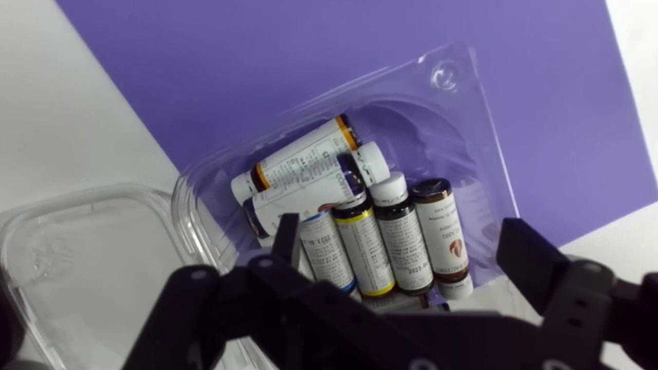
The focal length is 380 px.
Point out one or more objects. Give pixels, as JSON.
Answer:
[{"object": "clear container", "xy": [436, 129]}, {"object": "clear shallow tray", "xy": [98, 267]}]

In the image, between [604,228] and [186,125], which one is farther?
[604,228]

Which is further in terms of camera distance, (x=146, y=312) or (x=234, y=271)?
(x=146, y=312)

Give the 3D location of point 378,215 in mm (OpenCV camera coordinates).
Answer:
(28, 17, 224)

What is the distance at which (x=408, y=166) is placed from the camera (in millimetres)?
234

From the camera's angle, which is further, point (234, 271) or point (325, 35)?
point (325, 35)

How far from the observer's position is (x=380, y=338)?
3.02 inches

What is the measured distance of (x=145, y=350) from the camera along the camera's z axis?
8.1 cm

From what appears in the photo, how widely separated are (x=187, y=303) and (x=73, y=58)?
18.8cm

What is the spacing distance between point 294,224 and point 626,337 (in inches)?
4.43

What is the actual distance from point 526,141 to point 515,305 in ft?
0.398

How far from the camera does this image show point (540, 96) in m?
0.219

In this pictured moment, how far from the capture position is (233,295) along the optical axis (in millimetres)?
110

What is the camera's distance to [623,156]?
232 millimetres

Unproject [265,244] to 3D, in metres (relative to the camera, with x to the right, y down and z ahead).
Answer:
(-0.038, 0.034, 0.221)

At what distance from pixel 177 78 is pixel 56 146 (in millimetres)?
88

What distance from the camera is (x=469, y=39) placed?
208mm

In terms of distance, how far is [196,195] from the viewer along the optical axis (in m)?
0.239
